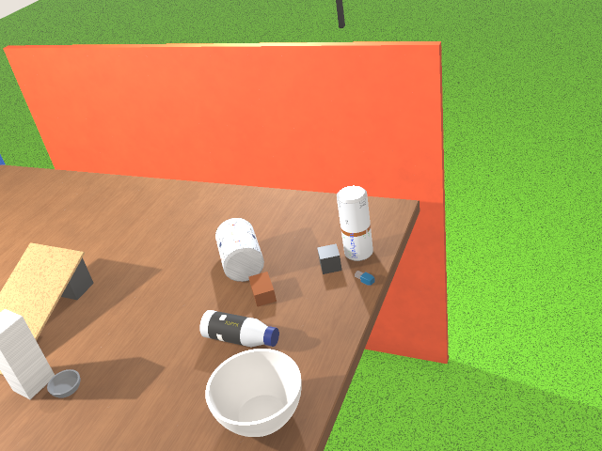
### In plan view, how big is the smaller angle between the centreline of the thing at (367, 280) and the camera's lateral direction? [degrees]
45

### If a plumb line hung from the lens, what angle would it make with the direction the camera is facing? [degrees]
55

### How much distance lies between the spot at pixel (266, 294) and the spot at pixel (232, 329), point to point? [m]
0.11

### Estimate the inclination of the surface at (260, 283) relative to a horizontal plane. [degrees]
0

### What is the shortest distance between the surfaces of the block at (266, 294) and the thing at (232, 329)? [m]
0.05

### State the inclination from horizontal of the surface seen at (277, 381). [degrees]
57

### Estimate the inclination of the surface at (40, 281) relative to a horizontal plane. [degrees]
21

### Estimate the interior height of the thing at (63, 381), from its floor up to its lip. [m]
0.01

